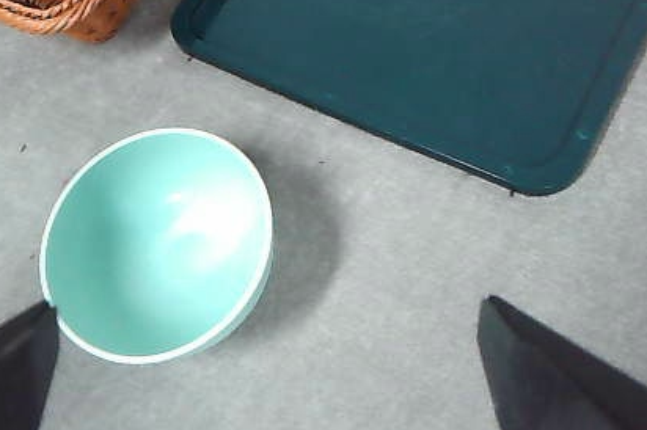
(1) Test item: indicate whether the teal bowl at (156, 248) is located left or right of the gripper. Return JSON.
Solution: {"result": "left"}
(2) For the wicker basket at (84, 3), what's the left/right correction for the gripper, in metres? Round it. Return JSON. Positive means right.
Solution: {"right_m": -0.11}
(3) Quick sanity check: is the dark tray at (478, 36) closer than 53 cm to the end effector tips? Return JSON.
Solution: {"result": true}
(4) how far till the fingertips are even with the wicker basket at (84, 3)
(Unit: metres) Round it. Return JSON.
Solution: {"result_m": 0.32}
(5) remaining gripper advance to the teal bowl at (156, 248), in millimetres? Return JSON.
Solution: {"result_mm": 251}
